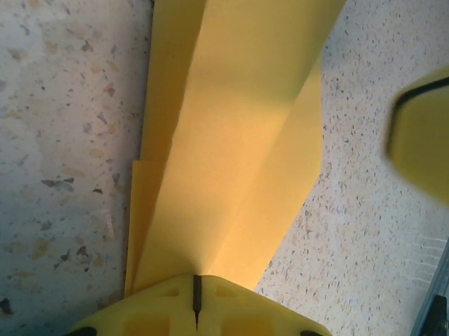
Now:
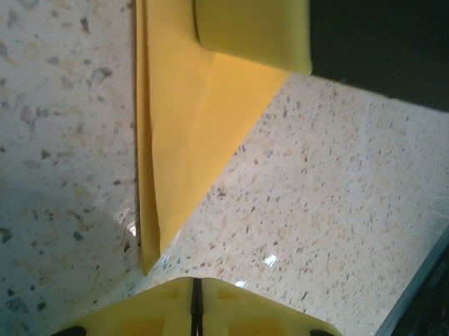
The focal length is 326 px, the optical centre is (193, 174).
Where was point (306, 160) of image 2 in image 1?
hidden
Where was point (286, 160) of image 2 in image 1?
hidden
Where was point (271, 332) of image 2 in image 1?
on the gripper
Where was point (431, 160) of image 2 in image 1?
[406, 244]
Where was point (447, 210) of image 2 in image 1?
[424, 281]
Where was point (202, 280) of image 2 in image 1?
on the gripper
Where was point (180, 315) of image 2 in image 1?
on the gripper
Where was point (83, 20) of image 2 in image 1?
[3, 302]
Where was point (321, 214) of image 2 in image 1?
out of view
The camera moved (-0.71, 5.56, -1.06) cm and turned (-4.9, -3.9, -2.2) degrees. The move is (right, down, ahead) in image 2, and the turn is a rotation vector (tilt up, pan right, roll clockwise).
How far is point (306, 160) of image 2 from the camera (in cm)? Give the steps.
Same point in image 1: hidden, so can't triangulate
Depth by eye ~ 14.9 cm
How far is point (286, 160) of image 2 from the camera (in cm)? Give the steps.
Same point in image 1: hidden, so can't triangulate
Depth by eye ~ 13.9 cm
